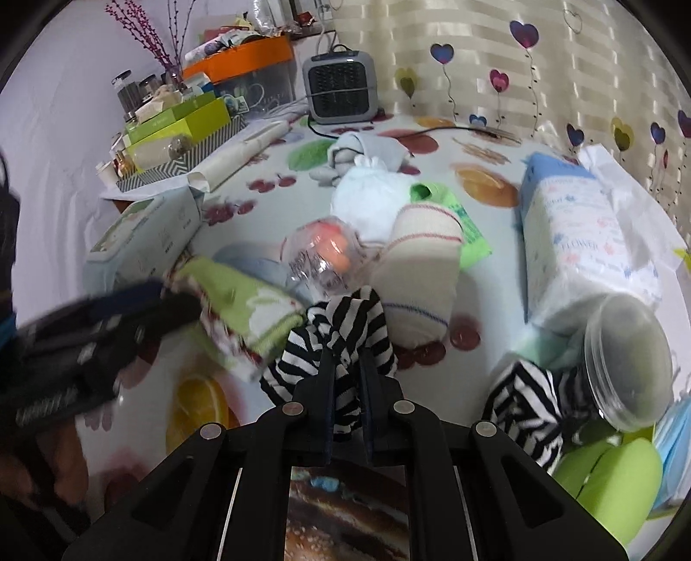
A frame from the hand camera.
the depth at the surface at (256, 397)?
Its depth is about 14.2 centimetres.
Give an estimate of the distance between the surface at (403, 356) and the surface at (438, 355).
2.0 centimetres or so.
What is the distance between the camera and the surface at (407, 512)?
Roughly 9.3 centimetres from the viewpoint.
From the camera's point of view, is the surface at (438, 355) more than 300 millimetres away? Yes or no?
No.
